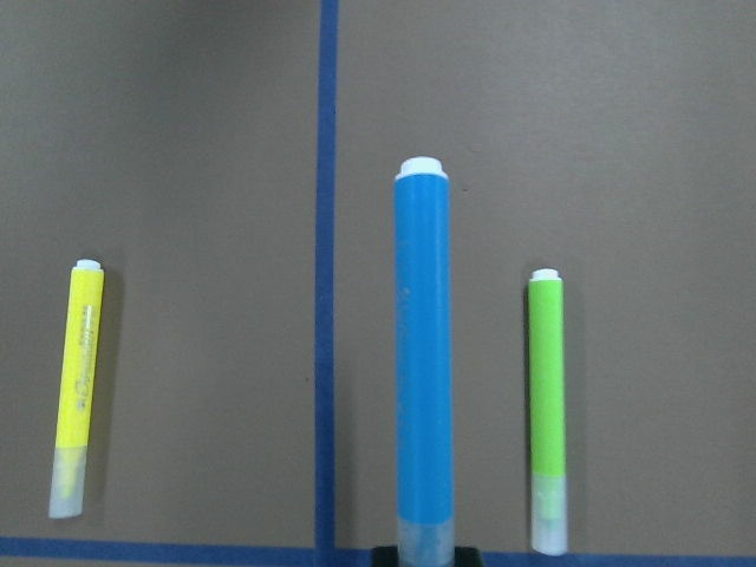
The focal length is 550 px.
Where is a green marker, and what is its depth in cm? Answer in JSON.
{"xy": [545, 288], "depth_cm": 26.3}
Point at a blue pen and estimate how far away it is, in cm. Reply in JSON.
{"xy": [421, 188], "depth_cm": 14.2}
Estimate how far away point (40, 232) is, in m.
0.309
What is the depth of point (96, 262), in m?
0.293
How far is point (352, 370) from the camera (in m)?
0.281
